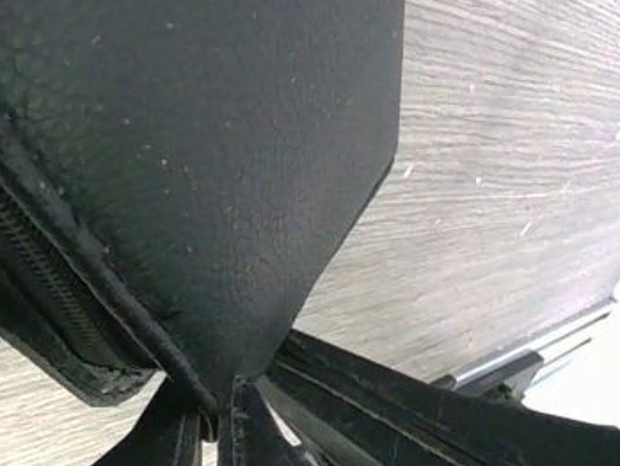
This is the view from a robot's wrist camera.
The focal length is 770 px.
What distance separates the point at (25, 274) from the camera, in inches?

3.9 in.

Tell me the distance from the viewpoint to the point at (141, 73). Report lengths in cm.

10.4 cm.

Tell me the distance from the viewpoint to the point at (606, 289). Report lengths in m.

0.696 m.

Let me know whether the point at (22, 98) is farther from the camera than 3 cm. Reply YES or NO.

YES.

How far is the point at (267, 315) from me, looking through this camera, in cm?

15.2 cm.

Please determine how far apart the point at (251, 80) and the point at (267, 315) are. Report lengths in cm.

4.7 cm.

